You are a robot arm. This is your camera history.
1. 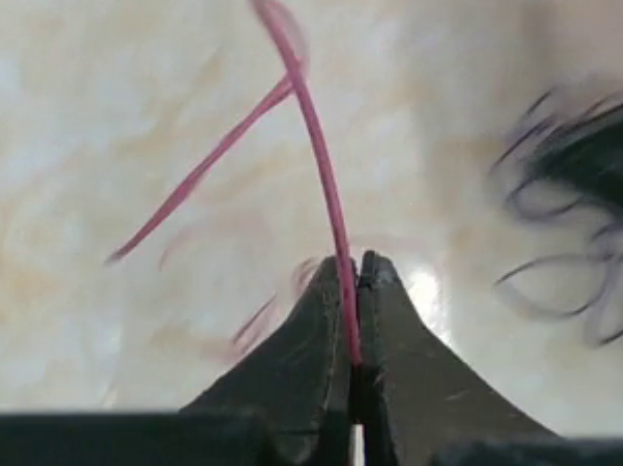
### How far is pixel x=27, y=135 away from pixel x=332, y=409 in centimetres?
33.0 cm

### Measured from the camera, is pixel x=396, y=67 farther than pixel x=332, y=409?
Yes

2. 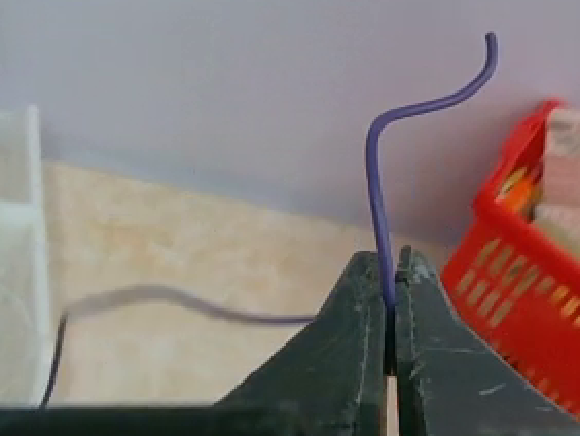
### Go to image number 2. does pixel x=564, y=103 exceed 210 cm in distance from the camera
No

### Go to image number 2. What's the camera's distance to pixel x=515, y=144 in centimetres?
81.8 cm

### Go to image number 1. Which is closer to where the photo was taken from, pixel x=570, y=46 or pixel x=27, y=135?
Pixel x=27, y=135

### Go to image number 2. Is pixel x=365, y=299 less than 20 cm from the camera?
Yes

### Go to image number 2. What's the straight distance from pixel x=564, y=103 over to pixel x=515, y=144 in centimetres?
16.8 cm

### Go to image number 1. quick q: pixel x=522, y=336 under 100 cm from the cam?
Yes

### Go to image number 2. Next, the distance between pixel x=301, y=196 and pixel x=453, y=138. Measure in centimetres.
19.6 cm

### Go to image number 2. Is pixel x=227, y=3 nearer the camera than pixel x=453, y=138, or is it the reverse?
Pixel x=227, y=3

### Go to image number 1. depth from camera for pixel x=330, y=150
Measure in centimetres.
40.5 cm

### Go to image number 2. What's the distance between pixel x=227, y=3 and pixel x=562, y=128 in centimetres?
40.6 cm

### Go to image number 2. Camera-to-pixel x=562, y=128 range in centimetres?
89.5 cm

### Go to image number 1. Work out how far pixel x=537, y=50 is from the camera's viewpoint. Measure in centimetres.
43.4 cm

